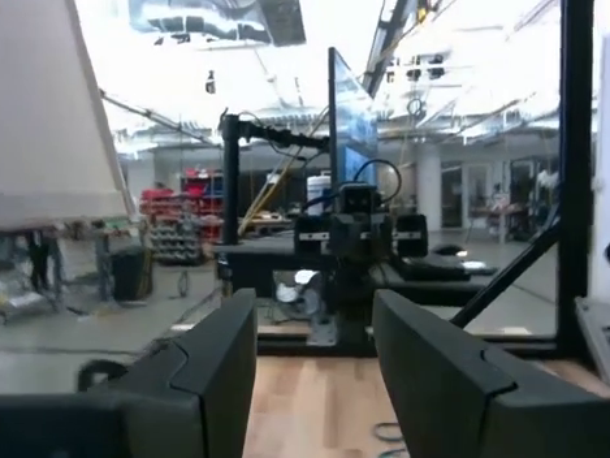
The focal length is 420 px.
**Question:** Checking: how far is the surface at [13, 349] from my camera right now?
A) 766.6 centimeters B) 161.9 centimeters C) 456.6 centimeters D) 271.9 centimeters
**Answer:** D

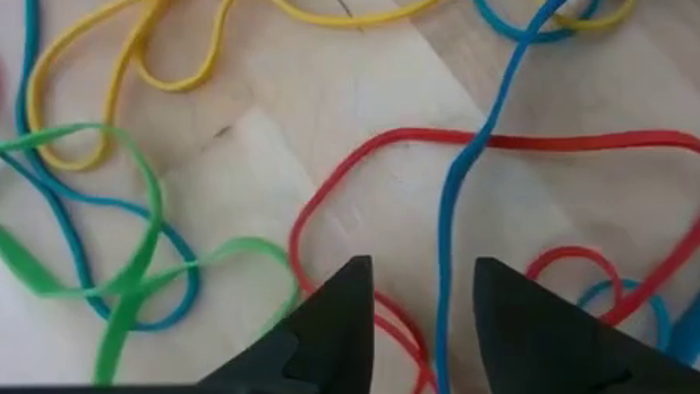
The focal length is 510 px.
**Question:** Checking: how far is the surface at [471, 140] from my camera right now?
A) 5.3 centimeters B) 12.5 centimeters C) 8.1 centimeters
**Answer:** B

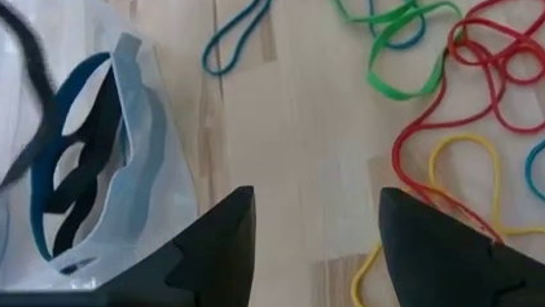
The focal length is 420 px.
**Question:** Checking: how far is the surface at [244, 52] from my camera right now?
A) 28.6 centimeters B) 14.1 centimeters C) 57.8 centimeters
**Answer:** A

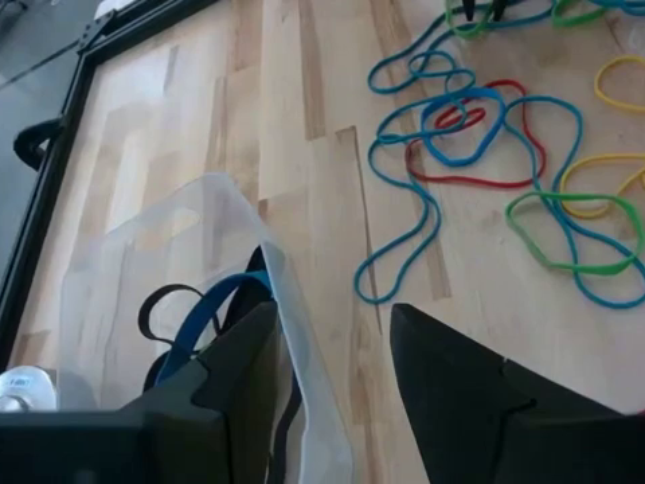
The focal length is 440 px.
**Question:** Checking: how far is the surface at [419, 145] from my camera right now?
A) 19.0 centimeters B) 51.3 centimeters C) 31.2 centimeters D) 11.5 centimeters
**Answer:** C

